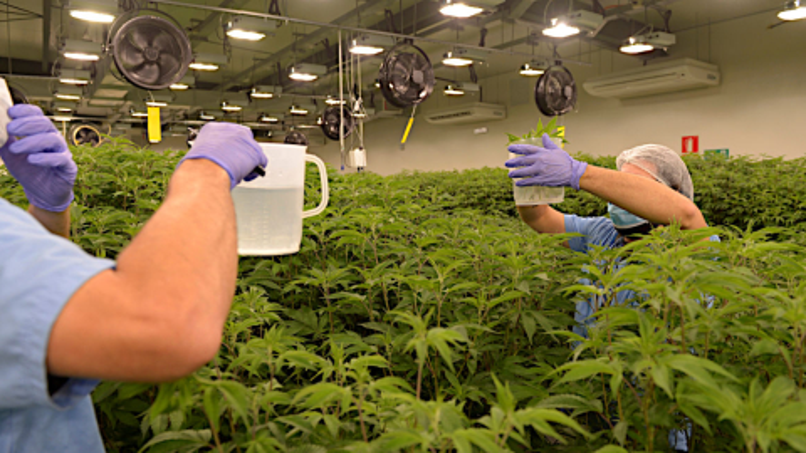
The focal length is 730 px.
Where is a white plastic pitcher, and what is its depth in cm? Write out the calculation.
Location: (276, 202)
Opposite edges: (256, 254), (299, 145)
Size in pixels = sqrt((299 - 256)**2 + (254 - 145)**2) = 117 px
Real size ~ 19.9 cm
Depth = focal length * real size / size in pixels = 730 * 19.9 / 117 = 124.2 cm
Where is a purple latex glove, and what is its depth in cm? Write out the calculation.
Location: (229, 150)
Opposite edges: (197, 136), (266, 165)
Size in pixels = sqrt((266 - 197)**2 + (165 - 136)**2) = 75 px
Real size ~ 10.7 cm
Depth = focal length * real size / size in pixels = 730 * 10.7 / 75 = 104.1 cm
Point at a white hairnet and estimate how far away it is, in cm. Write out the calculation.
Location: (660, 166)
Opposite edges: (627, 150), (692, 183)
Size in pixels = sqrt((692 - 627)**2 + (183 - 150)**2) = 73 px
Real size ~ 19.2 cm
Depth = focal length * real size / size in pixels = 730 * 19.2 / 73 = 192.0 cm
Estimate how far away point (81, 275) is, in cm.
84.0
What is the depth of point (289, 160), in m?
1.226
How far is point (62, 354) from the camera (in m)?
0.830
